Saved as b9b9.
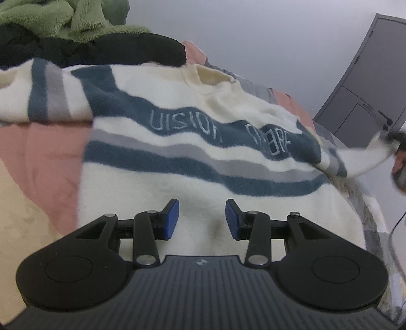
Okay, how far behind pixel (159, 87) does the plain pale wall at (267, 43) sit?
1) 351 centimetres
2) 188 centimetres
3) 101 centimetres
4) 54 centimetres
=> 3)
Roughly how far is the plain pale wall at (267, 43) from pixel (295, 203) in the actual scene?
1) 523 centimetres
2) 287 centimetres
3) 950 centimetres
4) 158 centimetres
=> 4)
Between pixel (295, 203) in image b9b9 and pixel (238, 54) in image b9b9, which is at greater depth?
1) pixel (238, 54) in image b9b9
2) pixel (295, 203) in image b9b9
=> 1)
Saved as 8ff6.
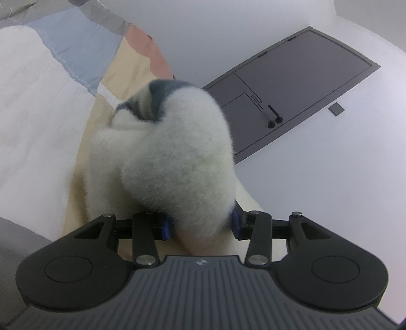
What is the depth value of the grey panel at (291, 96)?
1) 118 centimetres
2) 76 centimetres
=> 1)
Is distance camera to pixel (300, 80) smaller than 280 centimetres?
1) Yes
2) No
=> 1)
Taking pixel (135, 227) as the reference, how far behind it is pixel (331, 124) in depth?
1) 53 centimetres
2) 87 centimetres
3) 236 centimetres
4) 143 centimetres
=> 2)
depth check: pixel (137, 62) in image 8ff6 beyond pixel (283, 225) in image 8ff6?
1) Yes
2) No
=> 1)
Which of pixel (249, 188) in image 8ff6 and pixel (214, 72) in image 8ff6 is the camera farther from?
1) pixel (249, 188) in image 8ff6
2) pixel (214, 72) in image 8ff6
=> 2)
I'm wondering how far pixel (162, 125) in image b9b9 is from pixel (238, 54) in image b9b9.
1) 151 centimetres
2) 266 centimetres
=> 1)
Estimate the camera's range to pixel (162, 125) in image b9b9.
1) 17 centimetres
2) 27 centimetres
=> 2)
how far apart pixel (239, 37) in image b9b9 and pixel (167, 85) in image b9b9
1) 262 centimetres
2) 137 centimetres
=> 2)
